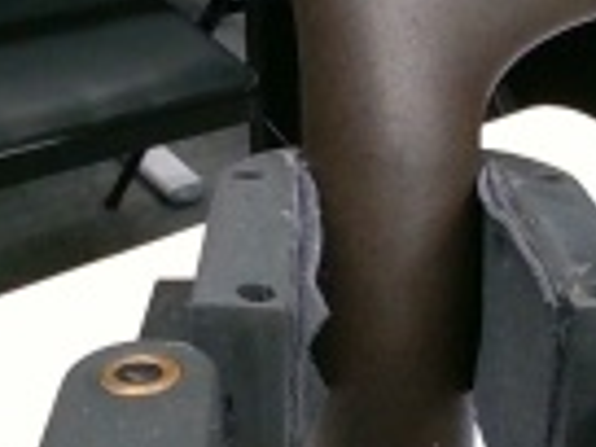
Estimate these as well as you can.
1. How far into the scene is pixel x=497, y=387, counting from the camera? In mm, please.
96 mm.
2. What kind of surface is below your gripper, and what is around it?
There is a white surface, probably a tabletop, with a dark grey floor beyond it.
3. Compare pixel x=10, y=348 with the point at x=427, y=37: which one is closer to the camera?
The point at x=427, y=37.
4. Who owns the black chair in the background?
I can't tell who owns the chair from this photo.
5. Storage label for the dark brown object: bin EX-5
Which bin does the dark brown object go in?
Bin EX-5
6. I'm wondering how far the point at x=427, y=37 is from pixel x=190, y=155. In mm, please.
1572 mm.
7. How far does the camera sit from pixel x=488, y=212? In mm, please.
98 mm.
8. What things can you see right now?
I can see my grey gripper jaws, a smooth dark brown object between them, part of a black chair, a white surface and a small whitish item on the floor.
